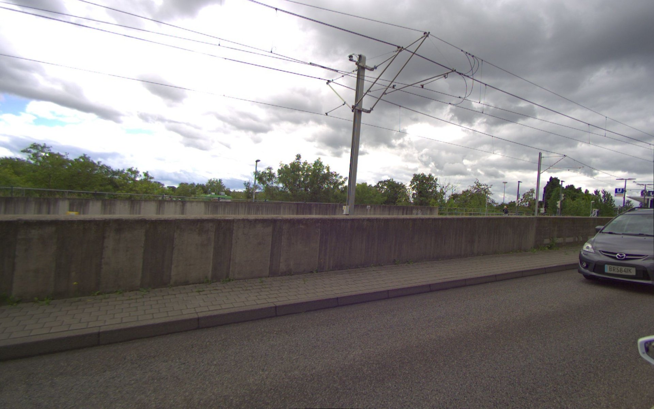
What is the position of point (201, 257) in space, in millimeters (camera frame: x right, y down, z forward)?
(-2054, 781, 5378)

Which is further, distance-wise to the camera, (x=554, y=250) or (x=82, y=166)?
(x=82, y=166)

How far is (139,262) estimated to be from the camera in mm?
4886

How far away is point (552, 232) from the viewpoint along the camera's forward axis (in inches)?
458

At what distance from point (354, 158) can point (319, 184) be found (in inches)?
566

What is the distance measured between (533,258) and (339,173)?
78.7ft

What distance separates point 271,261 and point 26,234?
3375 millimetres

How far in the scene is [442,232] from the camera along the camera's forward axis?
27.9 feet

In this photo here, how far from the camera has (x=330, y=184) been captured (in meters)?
30.3

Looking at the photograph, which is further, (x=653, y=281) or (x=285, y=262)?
(x=653, y=281)

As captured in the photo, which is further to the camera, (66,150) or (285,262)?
(66,150)

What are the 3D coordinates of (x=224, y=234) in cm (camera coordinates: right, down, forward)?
(-173, 44, 553)

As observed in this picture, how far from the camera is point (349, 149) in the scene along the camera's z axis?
1400cm

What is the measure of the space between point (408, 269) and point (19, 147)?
38326 millimetres

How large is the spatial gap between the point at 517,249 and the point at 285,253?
776cm

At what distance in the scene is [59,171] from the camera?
2990 cm

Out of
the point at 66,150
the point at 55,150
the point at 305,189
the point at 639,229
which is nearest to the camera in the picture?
the point at 639,229

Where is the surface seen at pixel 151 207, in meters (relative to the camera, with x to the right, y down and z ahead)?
(-7.72, 0.01, 14.49)

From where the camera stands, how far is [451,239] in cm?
873

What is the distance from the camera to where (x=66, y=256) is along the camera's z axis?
4424mm

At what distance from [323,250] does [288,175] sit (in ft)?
73.2

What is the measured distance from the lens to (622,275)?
303 inches

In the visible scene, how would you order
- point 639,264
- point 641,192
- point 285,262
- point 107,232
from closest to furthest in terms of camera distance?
point 107,232
point 285,262
point 639,264
point 641,192
